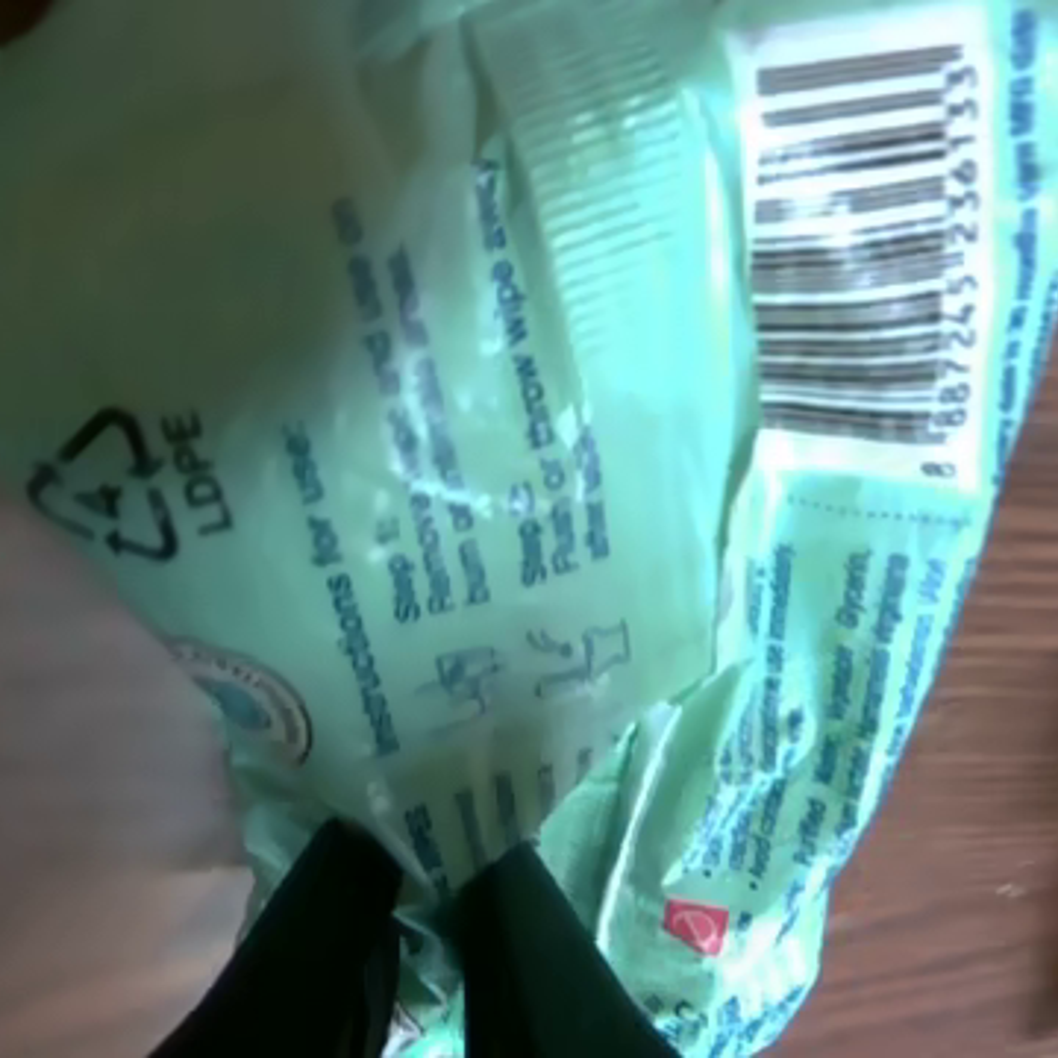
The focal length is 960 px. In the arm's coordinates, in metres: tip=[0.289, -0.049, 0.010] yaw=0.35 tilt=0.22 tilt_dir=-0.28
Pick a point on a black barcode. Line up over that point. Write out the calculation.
Black barcode: pixel (874, 221)
Where the gripper would land: (392, 868)
Error right in the picture ≈ 0.045 m
Error up in the picture ≈ 0.058 m
Picture right, in the arm's axes = (cos(yaw), sin(yaw)) = (cos(0.35), sin(0.35)) = (0.939, 0.343)
Picture up, in the arm's axes = (-sin(yaw), cos(yaw)) = (-0.343, 0.939)
Move = error right × picture right + error up × picture up = 0.045 × (0.939, 0.343) + 0.058 × (-0.343, 0.939) = (0.022, 0.070) m
New position = tip + move = (0.289, -0.049) + (0.022, 0.070) = (0.311, 0.021) m
Length of the move = √(0.022² + 0.070²) = 0.073 m
Lined up before moving (within 0.02 m)? 0.073 ≥ 0.02, so no
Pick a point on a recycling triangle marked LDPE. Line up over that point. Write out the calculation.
Recycling triangle marked LDPE: pixel (107, 495)
Where the gripper would land: (392, 868)
Error right in the picture ≈ -0.021 m
Error up in the picture ≈ 0.043 m
Picture right, in the arm's axes = (cos(yaw), sin(yaw)) = (cos(0.35), sin(0.35)) = (0.939, 0.343)
Picture up, in the arm's axes = (-sin(yaw), cos(yaw)) = (-0.343, 0.939)
Move = error right × picture right + error up × picture up = -0.021 × (0.939, 0.343) + 0.043 × (-0.343, 0.939) = (-0.034, 0.033) m
New position = tip + move = (0.289, -0.049) + (-0.034, 0.033) = (0.255, -0.016) m
Length of the move = √((-0.034)² + 0.033²) = 0.047 m
Lined up before moving (within 0.02 m)? 0.047 ≥ 0.02, so no
